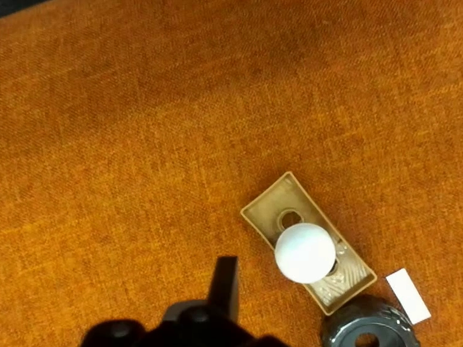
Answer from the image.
To move the white strip seen at [409, 296] onto the spot of the white ball seen at [305, 253] by the shortest path, which way does it go in the image, right or left?
=> Left.
If someone looks at a mirrored copy of this photo, which side, left or right, should they search for the white strip seen at [409, 296]?
=> Left.
